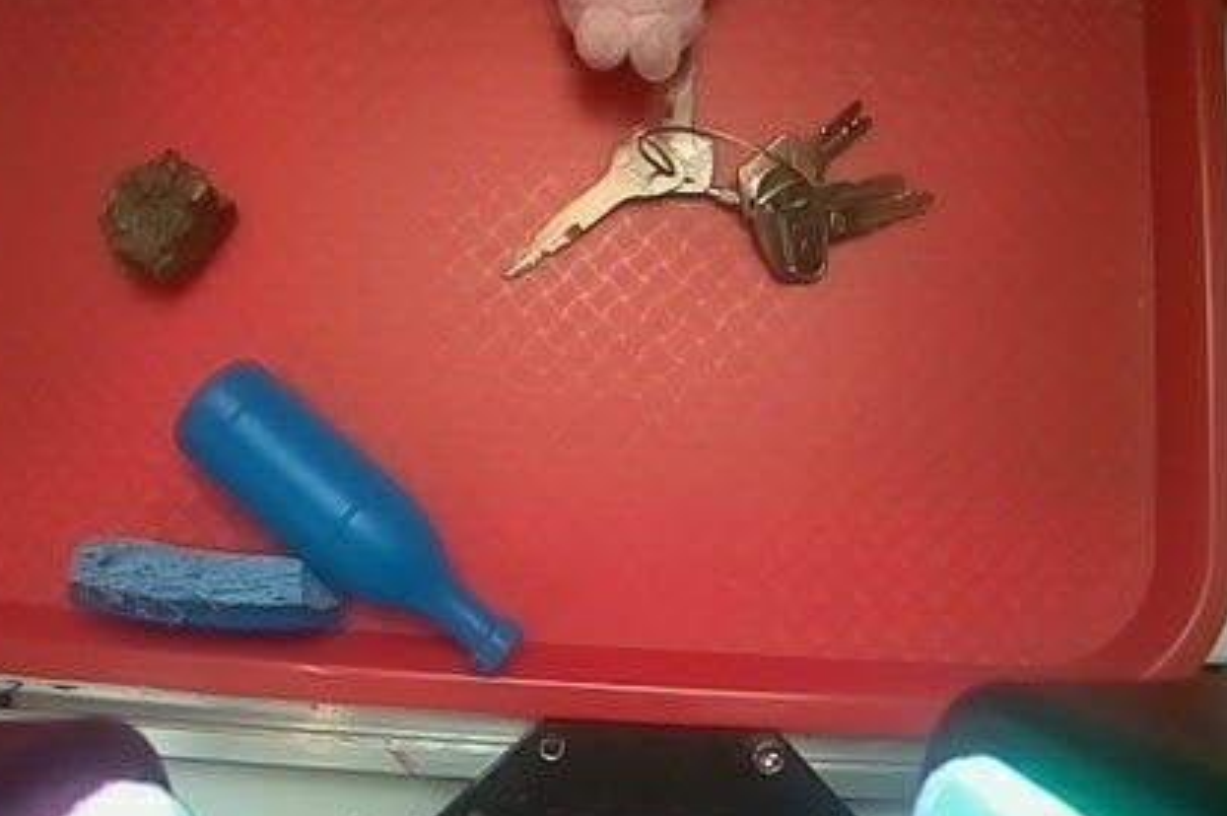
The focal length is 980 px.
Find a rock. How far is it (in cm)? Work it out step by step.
Position in the image: (164, 220)
Edge pixels: (119, 175), (205, 261)
Apparent span = sqrt((205 - 119)^2 + (261 - 175)^2) = 122 px
Physical span ≈ 3.4 cm
Depth = focal length * physical span / apparent span = 980 * 3.4 / 122 = 27.3 cm
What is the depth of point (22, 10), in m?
0.312
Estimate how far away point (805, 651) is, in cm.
29.2
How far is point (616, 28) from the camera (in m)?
0.283
